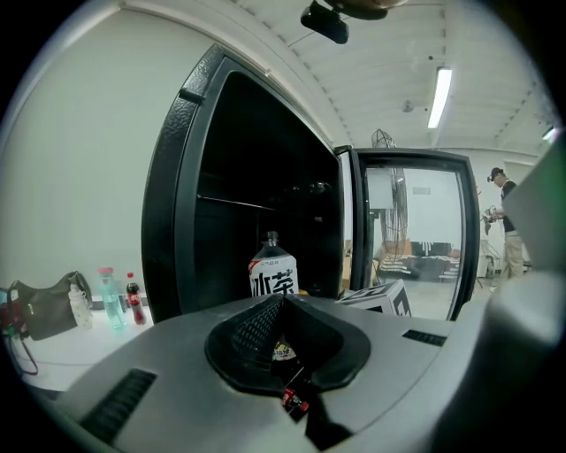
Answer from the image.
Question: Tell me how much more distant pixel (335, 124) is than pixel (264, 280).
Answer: Pixel (335, 124) is 1838 mm farther back.

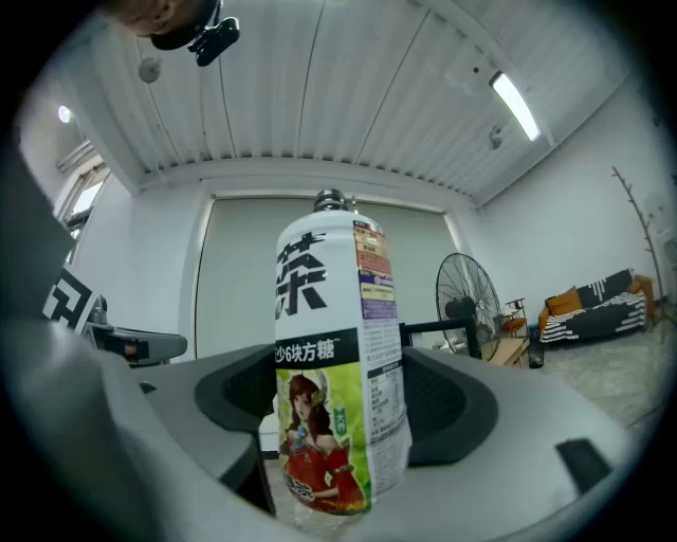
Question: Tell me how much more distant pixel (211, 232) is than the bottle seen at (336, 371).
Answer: Pixel (211, 232) is 1439 mm farther back.

